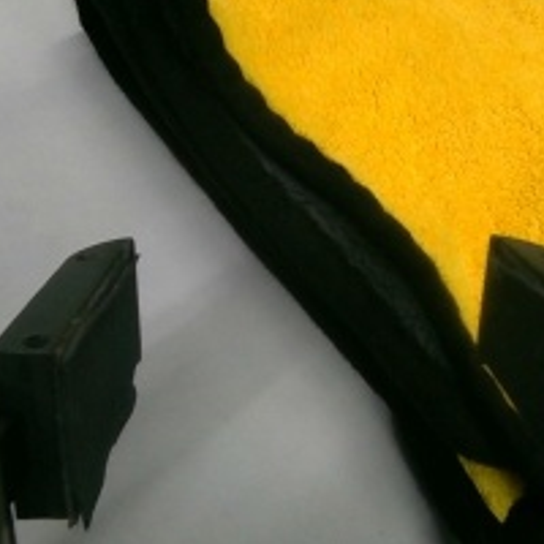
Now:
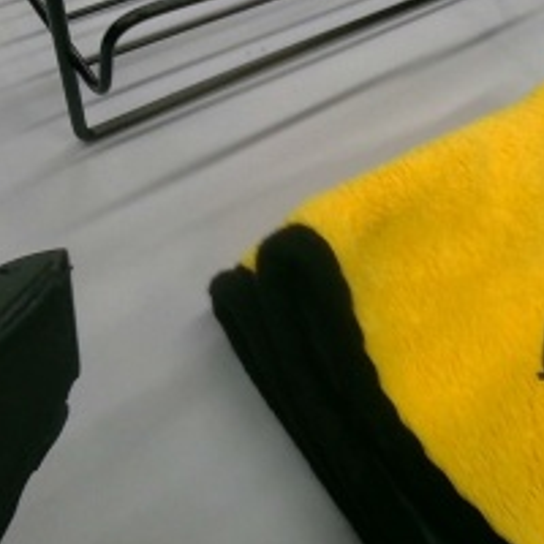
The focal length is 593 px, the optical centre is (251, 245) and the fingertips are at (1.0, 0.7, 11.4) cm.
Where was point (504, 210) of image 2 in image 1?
out of view
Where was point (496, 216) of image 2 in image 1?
out of view
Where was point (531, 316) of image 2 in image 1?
[381, 33]
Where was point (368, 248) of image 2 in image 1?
out of view
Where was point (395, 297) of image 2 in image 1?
out of view
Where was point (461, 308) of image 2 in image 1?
[312, 15]
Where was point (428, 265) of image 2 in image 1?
out of view
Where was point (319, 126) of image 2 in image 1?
out of view
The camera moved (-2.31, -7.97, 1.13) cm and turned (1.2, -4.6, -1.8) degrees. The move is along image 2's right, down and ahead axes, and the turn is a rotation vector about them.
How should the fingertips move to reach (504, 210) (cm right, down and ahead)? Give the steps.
In image 1: out of view, so can't triangulate
Depth ~ 17.3 cm
Right of the camera = (x - centre x) * depth / focal length = (504 - 251) * 17.3 / 593 = 7.4 cm
Down from the camera = (y - centre y) * depth / focal length = (210 - 245) * 17.3 / 593 = -1.0 cm
From the fingertips = (right, down, depth) - fingertips = (7.4, -1.0, 17.3) - (1.0, 0.7, 11.4) = (6.4, -1.7, 5.9) cm
Would closing now pinch that exact spot? no
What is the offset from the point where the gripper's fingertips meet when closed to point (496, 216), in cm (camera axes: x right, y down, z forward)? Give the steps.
In image 1: out of view, so can't triangulate
Depth ~ 17.2 cm
Right of the camera = (x - centre x) * depth / focal length = (496 - 251) * 17.2 / 593 = 7.1 cm
Down from the camera = (y - centre y) * depth / focal length = (216 - 245) * 17.2 / 593 = -0.8 cm
From the fingertips = (right, down, depth) - fingertips = (7.1, -0.8, 17.2) - (1.0, 0.7, 11.4) = (6.1, -1.5, 5.8) cm
Would closing now pinch that exact spot? no
